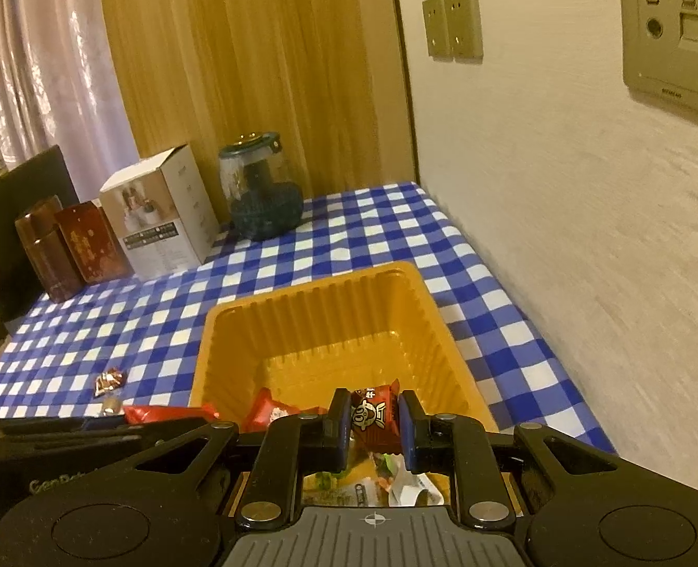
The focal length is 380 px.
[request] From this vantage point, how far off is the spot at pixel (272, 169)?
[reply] Looks like 22.8 inches.
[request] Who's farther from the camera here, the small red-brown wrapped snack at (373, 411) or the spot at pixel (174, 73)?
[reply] The spot at pixel (174, 73) is the farther one.
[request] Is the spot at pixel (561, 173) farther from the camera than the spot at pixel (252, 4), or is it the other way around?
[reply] The spot at pixel (252, 4) is further away.
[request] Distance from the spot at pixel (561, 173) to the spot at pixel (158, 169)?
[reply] Close to 20.6 inches.
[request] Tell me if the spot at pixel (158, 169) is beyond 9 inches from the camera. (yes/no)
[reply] yes
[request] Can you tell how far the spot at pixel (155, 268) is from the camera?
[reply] The spot at pixel (155, 268) sits about 24.1 inches away.
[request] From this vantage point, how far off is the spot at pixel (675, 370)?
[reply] 6.7 inches.
